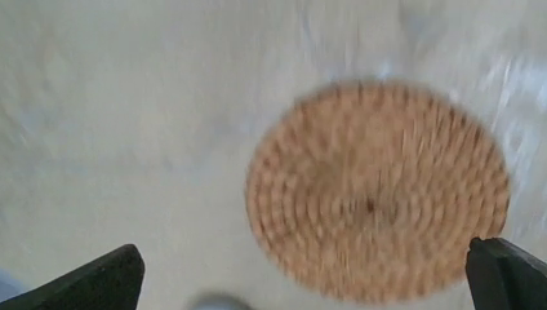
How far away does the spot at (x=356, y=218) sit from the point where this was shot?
approx. 233 mm
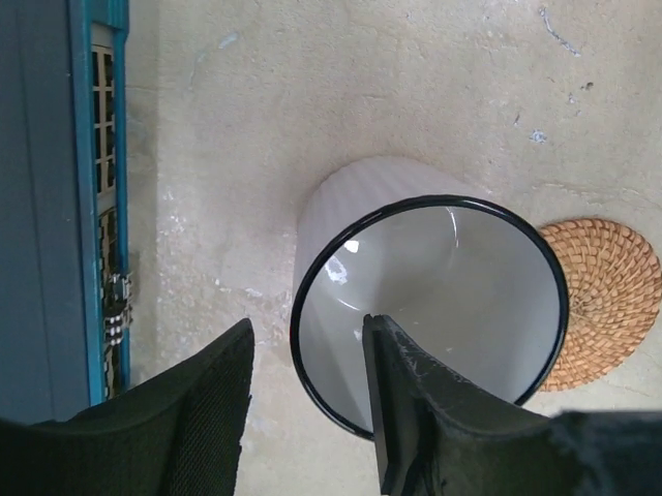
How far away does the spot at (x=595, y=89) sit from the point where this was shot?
approx. 209 mm
